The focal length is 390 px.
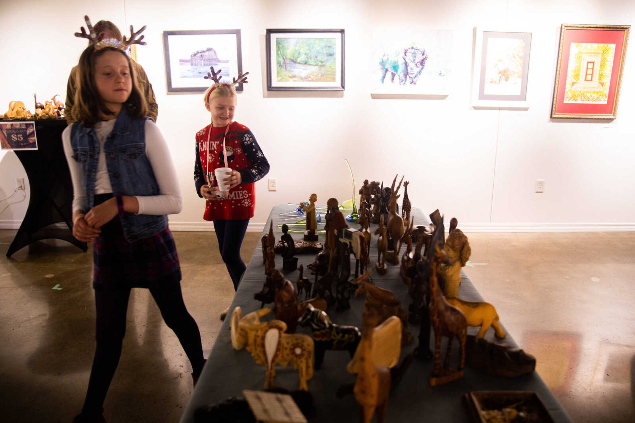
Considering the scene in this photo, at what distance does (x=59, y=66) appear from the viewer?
386cm

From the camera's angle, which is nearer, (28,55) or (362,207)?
(362,207)

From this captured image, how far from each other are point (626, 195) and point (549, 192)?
810mm

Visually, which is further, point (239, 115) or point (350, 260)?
point (239, 115)

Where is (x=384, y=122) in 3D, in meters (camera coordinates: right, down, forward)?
(0.66, -0.89, 3.92)

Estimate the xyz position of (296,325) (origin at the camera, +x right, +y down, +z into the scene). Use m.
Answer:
(-0.06, 0.32, 1.09)

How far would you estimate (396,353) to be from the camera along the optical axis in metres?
0.86

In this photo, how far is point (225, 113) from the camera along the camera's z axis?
1962 millimetres

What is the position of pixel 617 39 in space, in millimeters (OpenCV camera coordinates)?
(2849, -1637, 3748)

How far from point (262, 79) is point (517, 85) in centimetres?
247

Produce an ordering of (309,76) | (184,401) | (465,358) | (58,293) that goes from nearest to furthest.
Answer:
(465,358)
(184,401)
(58,293)
(309,76)

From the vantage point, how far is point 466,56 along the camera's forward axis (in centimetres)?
377

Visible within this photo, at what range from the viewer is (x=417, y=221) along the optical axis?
2404 mm

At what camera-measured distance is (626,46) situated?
148 inches

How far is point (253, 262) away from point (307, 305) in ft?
2.14

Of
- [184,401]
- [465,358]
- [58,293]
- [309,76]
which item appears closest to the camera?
[465,358]

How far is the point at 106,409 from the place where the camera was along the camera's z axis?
1.65m

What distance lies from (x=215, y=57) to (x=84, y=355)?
2839 millimetres

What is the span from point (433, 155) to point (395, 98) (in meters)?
0.69

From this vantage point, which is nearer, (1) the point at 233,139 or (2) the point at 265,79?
(1) the point at 233,139

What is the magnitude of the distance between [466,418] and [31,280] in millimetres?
3264

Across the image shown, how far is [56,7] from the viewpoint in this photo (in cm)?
376

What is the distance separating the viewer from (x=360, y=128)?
155 inches
